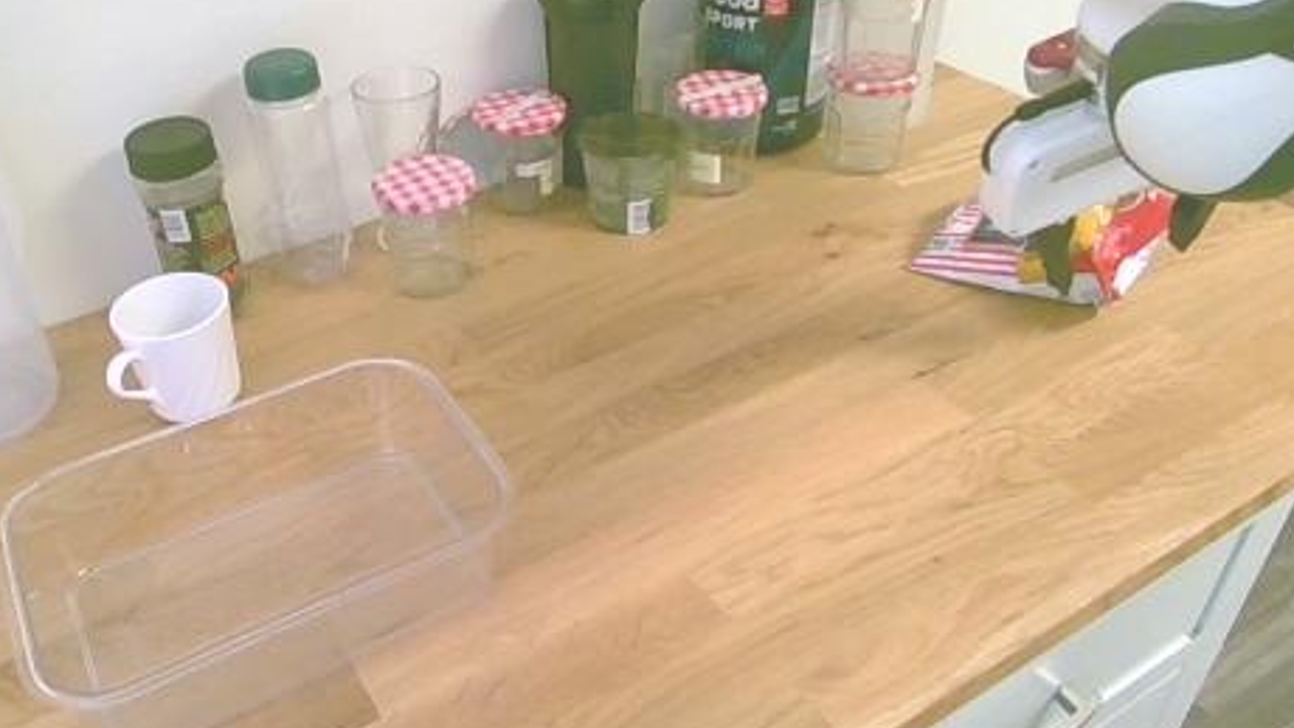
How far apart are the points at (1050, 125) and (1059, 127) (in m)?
0.005
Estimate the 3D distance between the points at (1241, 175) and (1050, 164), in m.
0.18
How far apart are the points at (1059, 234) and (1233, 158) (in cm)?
24.3
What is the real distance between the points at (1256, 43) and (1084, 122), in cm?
20.0
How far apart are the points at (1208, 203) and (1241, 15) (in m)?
0.32
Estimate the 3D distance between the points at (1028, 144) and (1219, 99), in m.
0.18
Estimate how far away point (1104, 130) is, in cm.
64.6
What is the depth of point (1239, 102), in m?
0.46
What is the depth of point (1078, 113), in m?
0.65
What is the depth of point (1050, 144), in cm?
64.6
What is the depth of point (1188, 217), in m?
0.74
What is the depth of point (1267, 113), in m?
0.46
